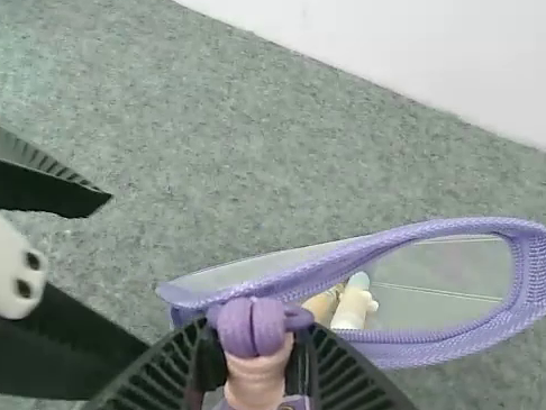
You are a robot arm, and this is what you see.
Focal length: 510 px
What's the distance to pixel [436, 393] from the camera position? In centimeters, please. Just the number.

32.7

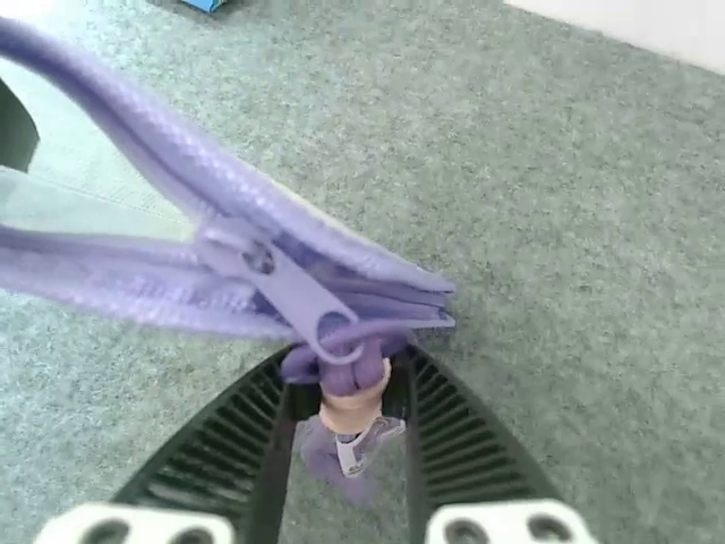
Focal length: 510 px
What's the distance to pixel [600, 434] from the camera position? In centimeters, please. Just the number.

23.3

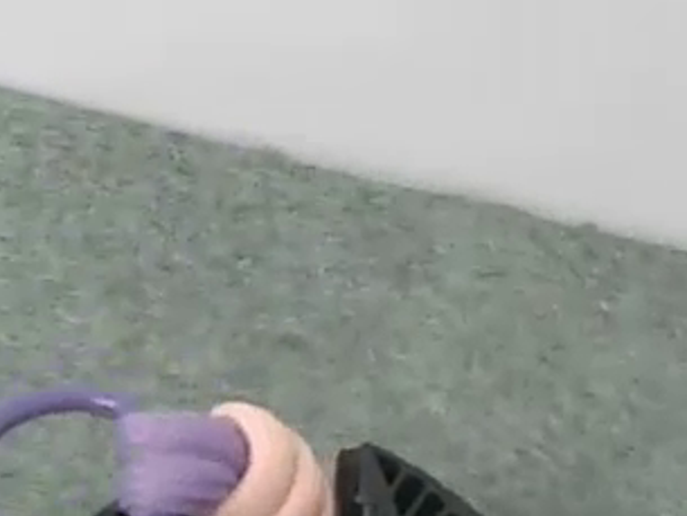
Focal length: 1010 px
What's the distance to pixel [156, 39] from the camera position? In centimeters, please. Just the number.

40.4

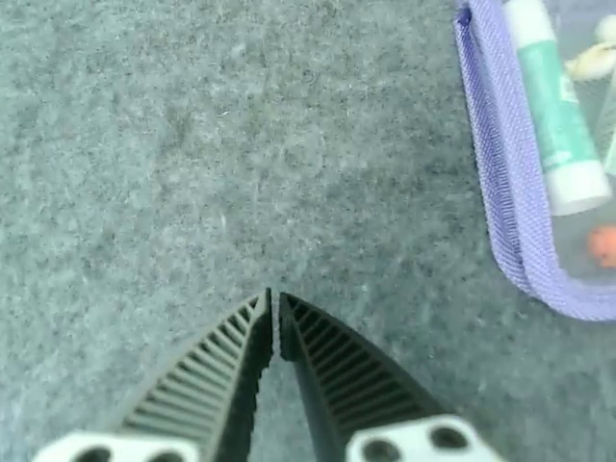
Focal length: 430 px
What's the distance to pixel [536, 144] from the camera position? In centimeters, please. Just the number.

14.8

